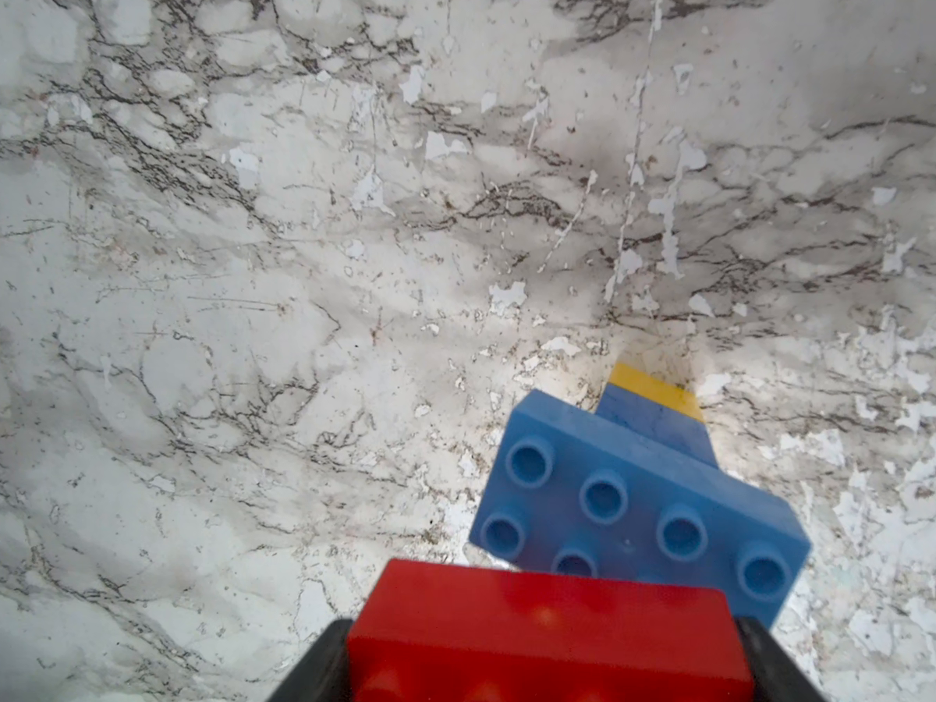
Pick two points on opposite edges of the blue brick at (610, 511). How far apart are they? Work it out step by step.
True size: about 6.2 cm
Edges: (495, 464), (791, 586)
Size in the image = sqrt((791 - 495)^2 + (586 - 464)^2) = 320 px
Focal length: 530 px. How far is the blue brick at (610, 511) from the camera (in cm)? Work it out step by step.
Depth = focal length * true size / size in the image = 530 * 6.2 / 320 = 10.3 cm
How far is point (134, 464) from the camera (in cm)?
26.0
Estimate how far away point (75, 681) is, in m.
0.29
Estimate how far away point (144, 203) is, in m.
0.24
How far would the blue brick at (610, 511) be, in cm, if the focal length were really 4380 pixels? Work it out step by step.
Depth = focal length * true size / size in the image = 4380 * 6.2 / 320 = 84.9 cm
